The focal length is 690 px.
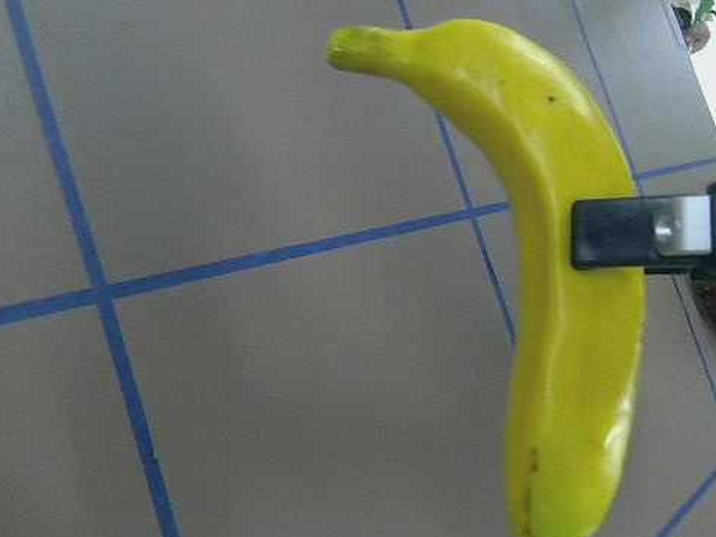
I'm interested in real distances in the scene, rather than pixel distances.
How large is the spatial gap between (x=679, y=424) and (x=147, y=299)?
2.312ft

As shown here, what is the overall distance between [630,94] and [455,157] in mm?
481

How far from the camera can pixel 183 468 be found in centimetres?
42.4

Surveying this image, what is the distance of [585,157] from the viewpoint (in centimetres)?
23.3

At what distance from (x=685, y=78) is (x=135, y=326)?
1.133 m

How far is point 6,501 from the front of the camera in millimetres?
355

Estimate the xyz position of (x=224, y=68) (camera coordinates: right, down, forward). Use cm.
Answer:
(-10.3, -15.5, 53.2)

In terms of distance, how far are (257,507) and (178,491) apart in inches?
2.30

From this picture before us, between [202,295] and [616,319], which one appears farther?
[202,295]

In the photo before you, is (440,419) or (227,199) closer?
(227,199)

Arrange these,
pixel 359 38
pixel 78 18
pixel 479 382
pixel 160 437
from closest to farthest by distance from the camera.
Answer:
pixel 359 38 → pixel 160 437 → pixel 78 18 → pixel 479 382

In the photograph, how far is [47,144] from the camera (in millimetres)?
420

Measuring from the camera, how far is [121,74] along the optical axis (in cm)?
46.8

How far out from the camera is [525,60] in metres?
0.241

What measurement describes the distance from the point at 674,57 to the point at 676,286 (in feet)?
1.579

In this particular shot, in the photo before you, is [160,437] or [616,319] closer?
[616,319]

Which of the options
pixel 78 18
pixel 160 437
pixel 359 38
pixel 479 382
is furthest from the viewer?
pixel 479 382

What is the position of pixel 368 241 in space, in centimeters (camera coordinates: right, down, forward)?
(0.9, -2.3, 58.7)

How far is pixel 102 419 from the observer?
1.309 feet

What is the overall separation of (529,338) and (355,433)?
312 mm

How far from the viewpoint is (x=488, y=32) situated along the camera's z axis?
0.244m

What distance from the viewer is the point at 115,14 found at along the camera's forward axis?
0.478 m

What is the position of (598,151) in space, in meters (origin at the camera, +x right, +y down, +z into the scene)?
(0.080, -0.039, 0.234)
